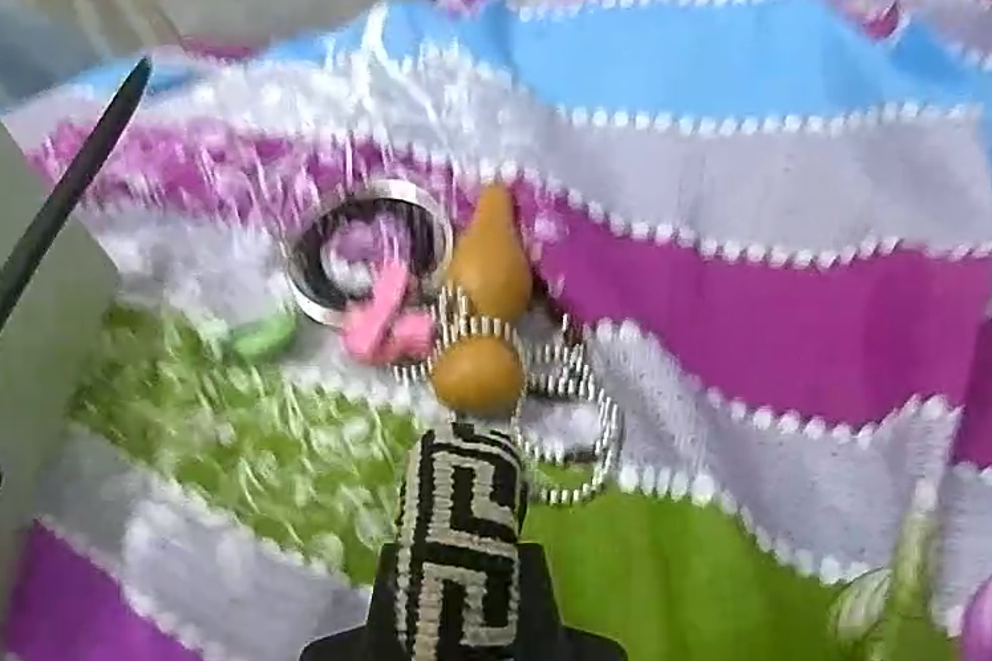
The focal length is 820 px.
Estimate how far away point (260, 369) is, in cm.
28.4
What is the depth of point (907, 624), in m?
0.18
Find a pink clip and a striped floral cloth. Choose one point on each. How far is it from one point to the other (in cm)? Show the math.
Pink clip: pixel (380, 332), depth ≈ 27.0 cm
Striped floral cloth: pixel (956, 501), depth ≈ 20.0 cm
Difference in the image plane ≈ 17.6 cm
Depth difference = 27.0 - 20.0 = 7.0 cm
Distance = √(difference in the image plane² + depth difference²) = √(17.6² + 7.0²) = 18.9 cm
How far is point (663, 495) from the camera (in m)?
0.23
